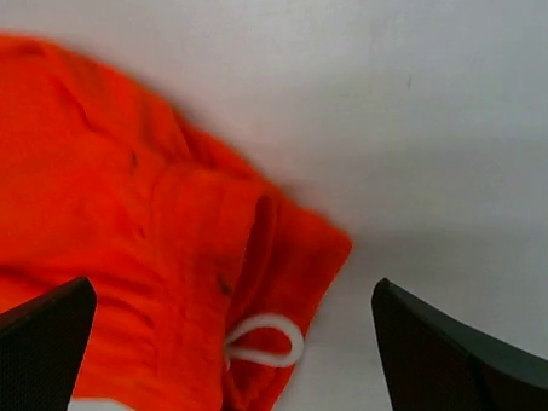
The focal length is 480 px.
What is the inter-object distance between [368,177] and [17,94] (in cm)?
20.2

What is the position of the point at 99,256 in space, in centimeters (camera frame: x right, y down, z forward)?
(-10.6, 3.1, 28.3)

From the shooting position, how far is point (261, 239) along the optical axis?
246 mm

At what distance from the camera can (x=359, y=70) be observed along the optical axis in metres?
0.238

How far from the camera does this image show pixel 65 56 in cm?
25.5

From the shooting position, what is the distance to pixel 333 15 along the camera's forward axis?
0.233m

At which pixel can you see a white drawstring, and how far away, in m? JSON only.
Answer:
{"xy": [264, 340], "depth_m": 0.271}

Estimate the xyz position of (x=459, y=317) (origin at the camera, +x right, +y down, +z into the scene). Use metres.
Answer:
(0.103, 0.063, 0.264)

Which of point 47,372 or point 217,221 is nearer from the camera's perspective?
point 47,372

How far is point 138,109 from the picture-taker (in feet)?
0.819

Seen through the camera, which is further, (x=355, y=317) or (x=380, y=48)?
(x=355, y=317)

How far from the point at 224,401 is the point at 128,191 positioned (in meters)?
0.133

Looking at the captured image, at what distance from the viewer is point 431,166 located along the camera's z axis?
0.244 metres

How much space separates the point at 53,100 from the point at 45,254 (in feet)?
0.313

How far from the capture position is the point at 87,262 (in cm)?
28.6

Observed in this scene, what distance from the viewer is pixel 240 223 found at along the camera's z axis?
232mm

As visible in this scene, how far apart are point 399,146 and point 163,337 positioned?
0.169m

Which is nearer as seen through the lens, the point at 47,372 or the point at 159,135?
the point at 47,372
